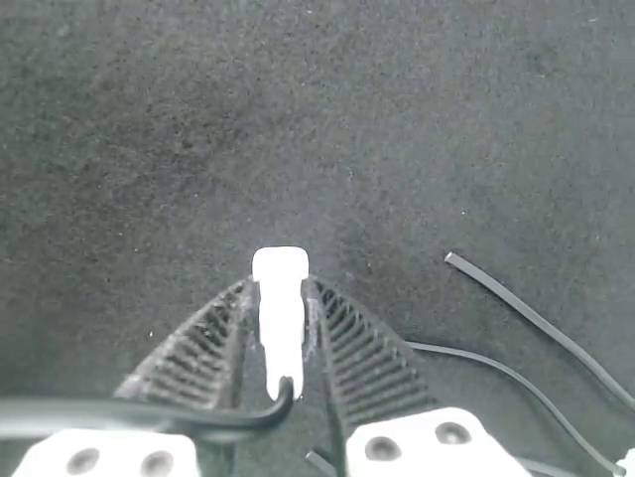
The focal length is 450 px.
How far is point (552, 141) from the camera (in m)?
0.192
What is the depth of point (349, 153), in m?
0.181
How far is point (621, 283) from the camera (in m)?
0.199
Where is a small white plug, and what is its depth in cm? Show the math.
Position in the image: (281, 268)
Edge pixels: (280, 246), (280, 377)
Span in pixels = 377 - 246 = 131 px
Physical span ~ 3.8 cm
Distance from the camera = focal length * physical span / span in pixels = 450 * 3.8 / 131 = 13.1 cm
